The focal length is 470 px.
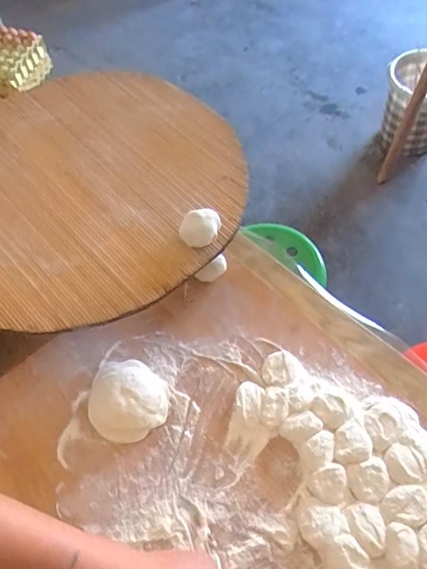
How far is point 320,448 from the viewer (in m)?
0.543

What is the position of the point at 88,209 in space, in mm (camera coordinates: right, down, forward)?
(-166, -100, 633)

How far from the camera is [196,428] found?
0.579m

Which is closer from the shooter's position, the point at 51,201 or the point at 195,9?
the point at 51,201

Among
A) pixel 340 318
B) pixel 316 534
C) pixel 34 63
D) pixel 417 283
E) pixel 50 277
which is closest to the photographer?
pixel 316 534

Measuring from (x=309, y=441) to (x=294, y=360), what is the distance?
10.7 centimetres

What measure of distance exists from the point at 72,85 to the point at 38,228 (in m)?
0.287

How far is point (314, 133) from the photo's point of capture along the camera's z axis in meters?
1.822

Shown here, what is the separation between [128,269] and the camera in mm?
586

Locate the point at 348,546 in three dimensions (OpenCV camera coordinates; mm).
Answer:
(145, 280, 489)

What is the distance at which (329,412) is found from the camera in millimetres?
567

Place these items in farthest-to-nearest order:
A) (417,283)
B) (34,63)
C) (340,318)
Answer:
(34,63) > (417,283) > (340,318)

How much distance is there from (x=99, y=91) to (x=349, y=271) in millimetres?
1027

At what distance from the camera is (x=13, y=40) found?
1900 mm

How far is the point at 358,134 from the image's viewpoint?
1.791 metres

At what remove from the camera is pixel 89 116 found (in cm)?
73.7

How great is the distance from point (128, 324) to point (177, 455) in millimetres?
198

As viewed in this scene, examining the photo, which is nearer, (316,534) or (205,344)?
(316,534)

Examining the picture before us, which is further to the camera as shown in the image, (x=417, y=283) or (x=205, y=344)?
(x=417, y=283)

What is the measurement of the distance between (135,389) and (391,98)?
1.435m

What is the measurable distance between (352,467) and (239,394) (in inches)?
6.20

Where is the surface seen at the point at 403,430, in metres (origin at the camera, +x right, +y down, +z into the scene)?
(0.227, 0.175, 0.553)

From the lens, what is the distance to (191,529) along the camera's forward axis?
1.707ft
